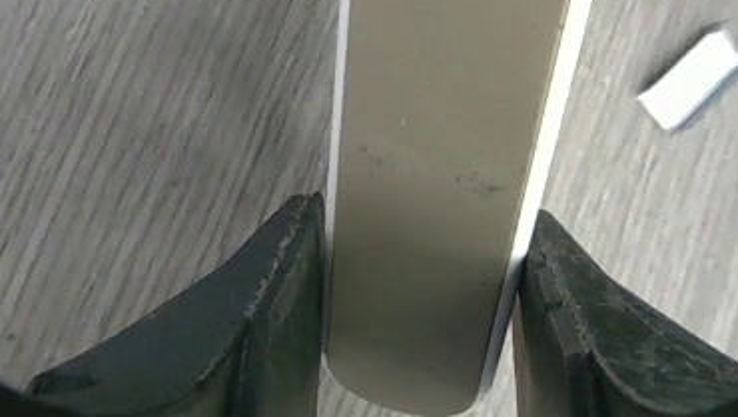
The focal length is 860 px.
- Please determine whether pixel <535, 116> is closer to the camera than pixel <206, 406>. (Y/N)
- N
- Work out how far pixel <186, 166> is from the camera's viewpoint. I need it in centimetres.
- ~16.9 cm
- What's the range from the camera to pixel <174, 404> (centimetres)?
- ~6.5 cm
- For pixel <471, 274> and pixel <230, 368>, which is farther from the camera?
- Pixel <471, 274>
- Find the depth of pixel <647, 278>. I need it in centimetres.
- ~19.7 cm
